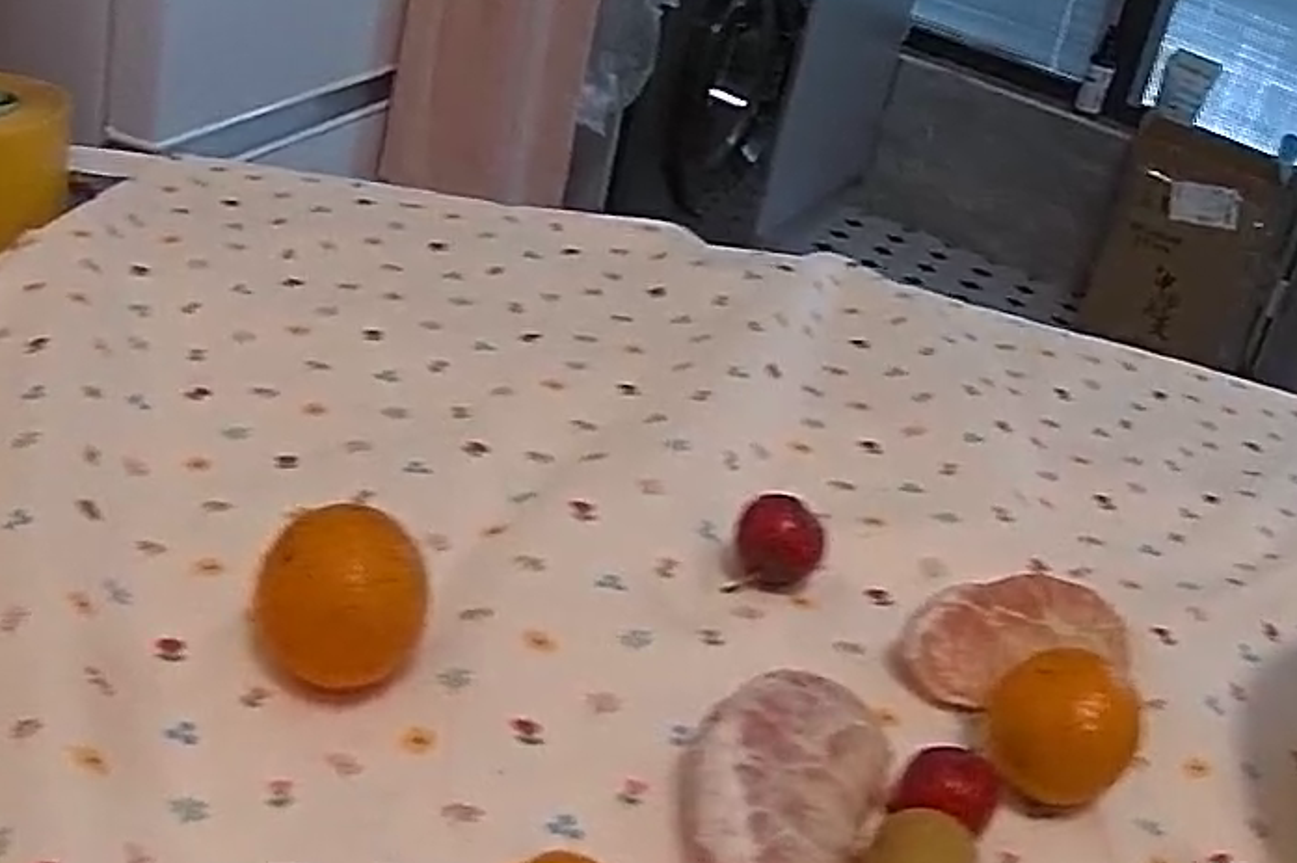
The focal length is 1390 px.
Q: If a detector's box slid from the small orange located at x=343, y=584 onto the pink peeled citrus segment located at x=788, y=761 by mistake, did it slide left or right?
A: Right
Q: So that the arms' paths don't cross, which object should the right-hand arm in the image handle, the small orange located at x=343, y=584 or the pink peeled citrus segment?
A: The pink peeled citrus segment
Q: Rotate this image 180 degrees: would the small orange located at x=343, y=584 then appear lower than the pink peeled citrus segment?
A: Yes
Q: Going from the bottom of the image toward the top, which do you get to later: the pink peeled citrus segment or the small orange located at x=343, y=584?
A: The small orange
